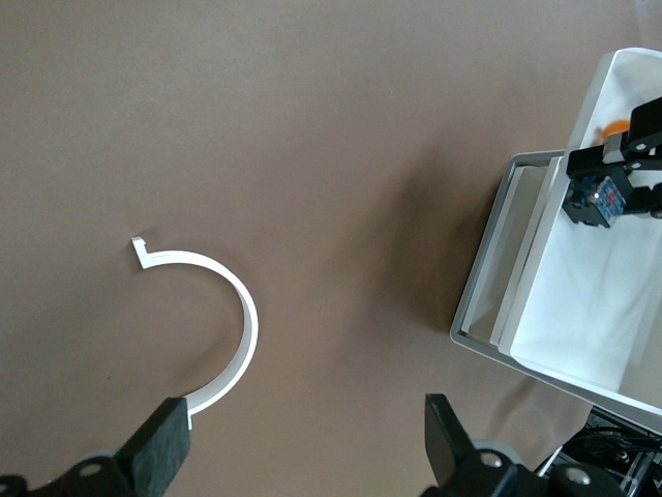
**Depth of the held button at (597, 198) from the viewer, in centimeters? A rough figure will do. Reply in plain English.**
The held button at (597, 198) appears at a camera distance of 35 centimeters.

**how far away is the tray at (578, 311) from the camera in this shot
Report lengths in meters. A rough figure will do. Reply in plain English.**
The distance between the lens and the tray at (578, 311) is 0.40 meters.

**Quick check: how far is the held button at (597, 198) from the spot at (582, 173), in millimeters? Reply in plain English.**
Taking depth into account, the held button at (597, 198) and the spot at (582, 173) are 27 millimeters apart.

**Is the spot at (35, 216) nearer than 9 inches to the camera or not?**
nope

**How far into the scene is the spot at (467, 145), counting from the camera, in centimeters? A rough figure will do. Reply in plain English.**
Seen from the camera, the spot at (467, 145) lies at a depth of 54 centimeters.

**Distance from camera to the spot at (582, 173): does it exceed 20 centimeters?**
yep

